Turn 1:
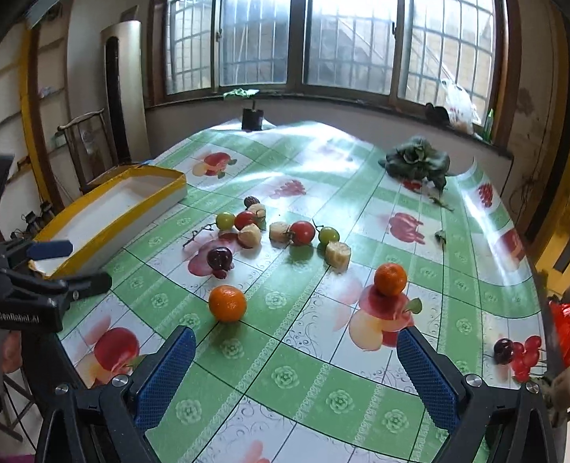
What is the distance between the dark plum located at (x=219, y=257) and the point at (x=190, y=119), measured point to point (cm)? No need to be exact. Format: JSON {"result_cm": 182}
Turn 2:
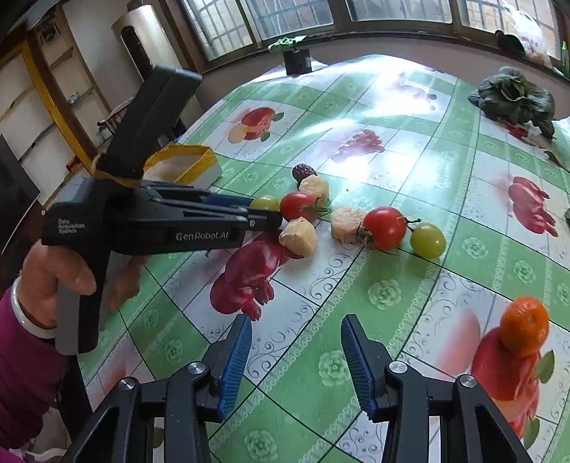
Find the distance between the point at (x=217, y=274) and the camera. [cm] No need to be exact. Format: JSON {"result_cm": 20}
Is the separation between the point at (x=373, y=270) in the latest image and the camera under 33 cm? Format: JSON {"result": true}
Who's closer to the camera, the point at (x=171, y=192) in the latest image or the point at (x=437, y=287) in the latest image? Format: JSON {"result": "point at (x=437, y=287) in the latest image"}
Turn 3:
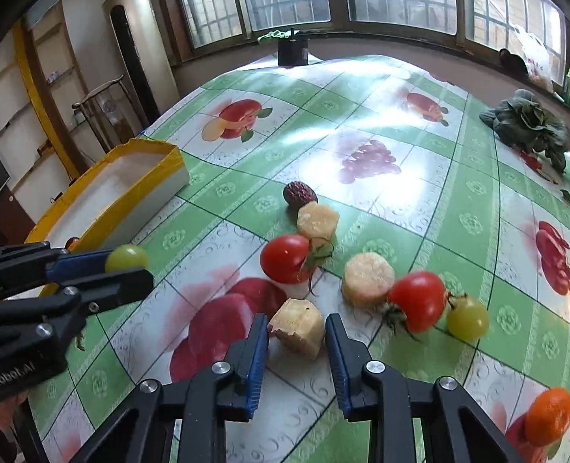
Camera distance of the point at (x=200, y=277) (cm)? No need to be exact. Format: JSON {"result_cm": 16}
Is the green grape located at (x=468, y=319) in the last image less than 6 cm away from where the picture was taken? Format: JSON {"result": false}
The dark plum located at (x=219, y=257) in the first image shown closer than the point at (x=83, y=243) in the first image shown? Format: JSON {"result": true}
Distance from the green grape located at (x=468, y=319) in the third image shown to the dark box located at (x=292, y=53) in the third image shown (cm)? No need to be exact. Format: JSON {"result_cm": 48}
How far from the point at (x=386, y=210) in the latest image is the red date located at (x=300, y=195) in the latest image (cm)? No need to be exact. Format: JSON {"result_cm": 7}
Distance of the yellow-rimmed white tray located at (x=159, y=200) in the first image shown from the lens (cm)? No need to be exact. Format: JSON {"result_cm": 35}
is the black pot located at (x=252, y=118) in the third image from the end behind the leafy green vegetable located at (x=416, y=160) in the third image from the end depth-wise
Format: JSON {"result": true}
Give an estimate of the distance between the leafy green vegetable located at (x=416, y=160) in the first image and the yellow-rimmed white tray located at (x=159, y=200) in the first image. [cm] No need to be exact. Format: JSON {"result_cm": 53}
